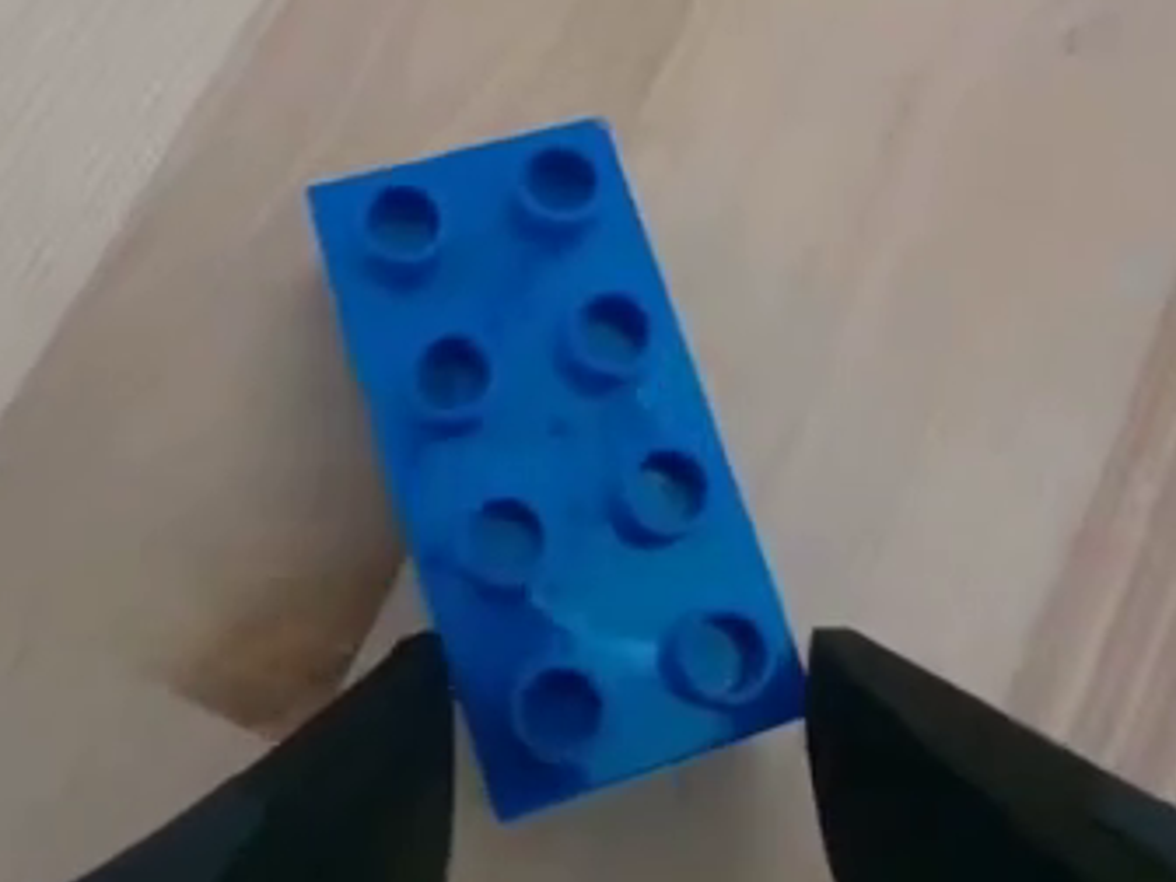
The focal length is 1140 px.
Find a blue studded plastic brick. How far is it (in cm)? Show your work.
Position in the image: (568, 509)
Opposite edges: (456, 151), (656, 763)
Apparent size = √((656 − 456)² + (763 − 151)²) = 644 px
Physical size ≈ 6.1 cm
Distance from the camera = focal length × physical size / apparent size = 1140 × 6.1 / 644 = 10.8 cm
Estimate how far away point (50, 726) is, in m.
0.119
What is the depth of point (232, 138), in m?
0.136
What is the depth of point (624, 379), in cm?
10.6
